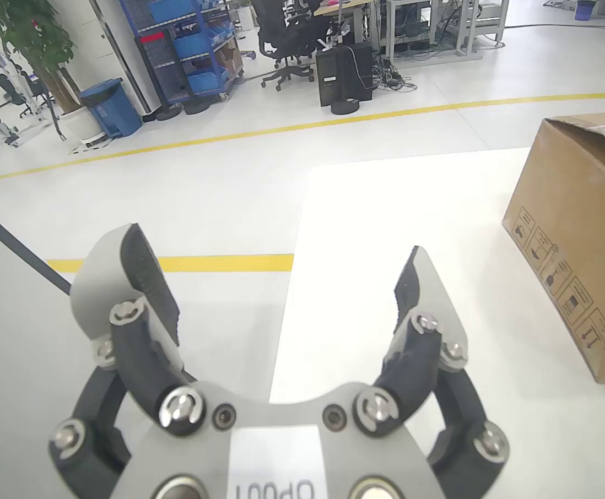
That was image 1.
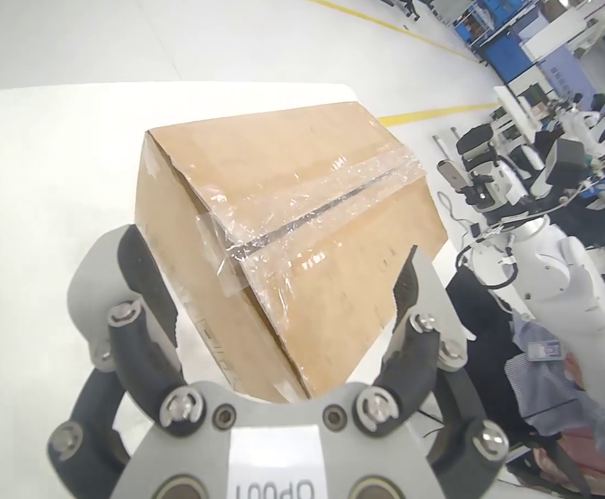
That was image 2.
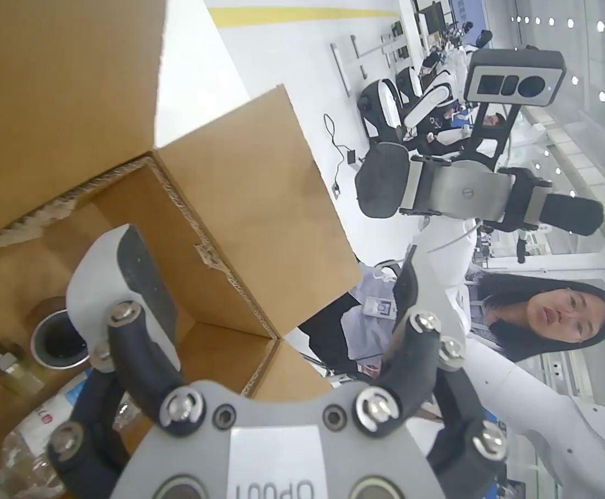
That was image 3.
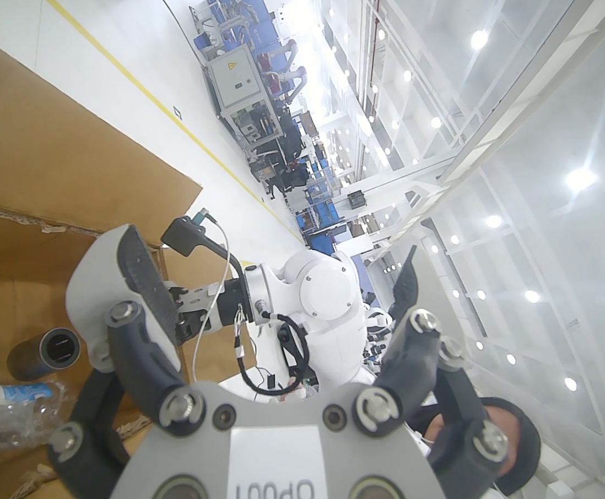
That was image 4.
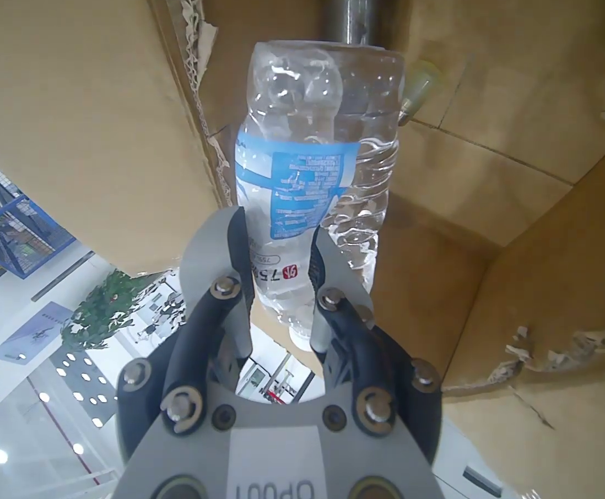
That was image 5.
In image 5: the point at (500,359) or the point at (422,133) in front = point at (500,359)
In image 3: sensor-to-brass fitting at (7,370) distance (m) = 0.20
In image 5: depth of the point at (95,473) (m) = 3.66
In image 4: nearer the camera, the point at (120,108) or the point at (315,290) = point at (315,290)
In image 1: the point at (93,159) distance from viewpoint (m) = 2.45
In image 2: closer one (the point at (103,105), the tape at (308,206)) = tape at (308,206)
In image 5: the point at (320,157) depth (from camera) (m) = 0.09
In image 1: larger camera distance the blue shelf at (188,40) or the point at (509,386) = blue shelf at (188,40)
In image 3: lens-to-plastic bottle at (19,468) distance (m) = 0.19
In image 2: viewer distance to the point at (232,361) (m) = 0.26
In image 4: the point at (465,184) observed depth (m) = 6.84
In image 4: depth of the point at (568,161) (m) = 4.23
